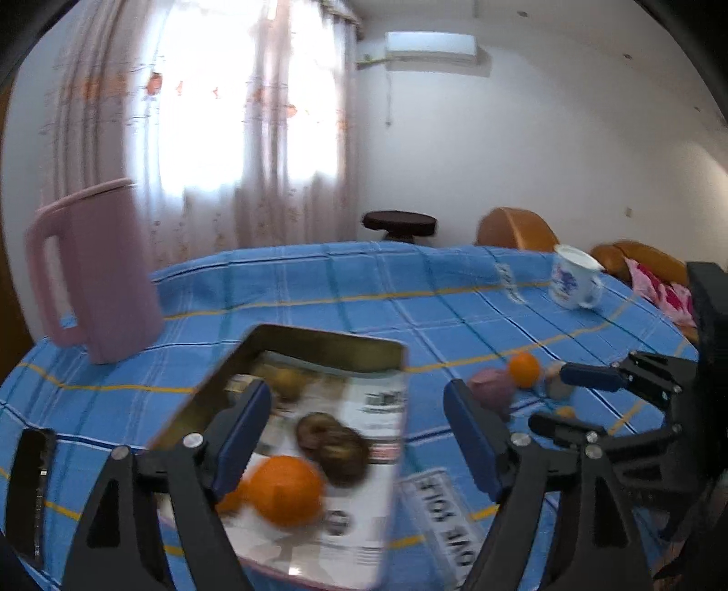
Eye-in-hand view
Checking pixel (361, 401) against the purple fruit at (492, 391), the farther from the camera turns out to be pixel (361, 401).
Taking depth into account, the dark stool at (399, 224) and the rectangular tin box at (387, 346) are 191.1 cm apart.
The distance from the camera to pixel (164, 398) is 21.1 cm.
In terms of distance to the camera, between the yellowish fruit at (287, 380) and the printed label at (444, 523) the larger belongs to the yellowish fruit.
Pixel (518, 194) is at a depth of 203.9 cm.
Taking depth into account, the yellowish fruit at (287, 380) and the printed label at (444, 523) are 16.8 cm apart.
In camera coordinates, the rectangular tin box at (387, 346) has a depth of 24.0 cm.
